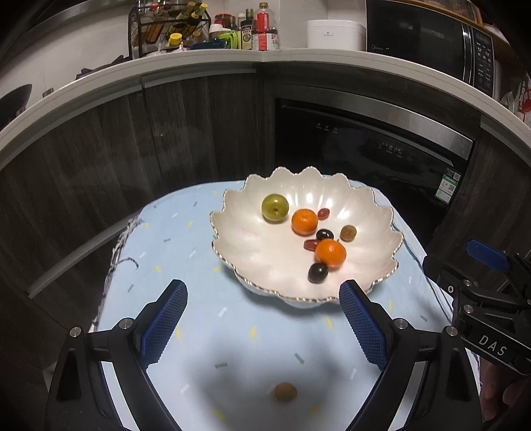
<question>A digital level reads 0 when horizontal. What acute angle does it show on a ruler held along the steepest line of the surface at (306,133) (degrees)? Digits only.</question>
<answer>89</answer>
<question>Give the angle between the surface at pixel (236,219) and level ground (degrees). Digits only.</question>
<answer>51</answer>
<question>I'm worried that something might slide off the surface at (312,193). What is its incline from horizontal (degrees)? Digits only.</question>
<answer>45</answer>
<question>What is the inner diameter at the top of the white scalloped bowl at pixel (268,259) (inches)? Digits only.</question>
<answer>10.7</answer>
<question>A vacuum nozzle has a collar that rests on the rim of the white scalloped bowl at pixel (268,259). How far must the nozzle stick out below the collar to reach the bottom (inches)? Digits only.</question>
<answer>2.4</answer>
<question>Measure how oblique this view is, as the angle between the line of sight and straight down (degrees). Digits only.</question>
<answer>51</answer>
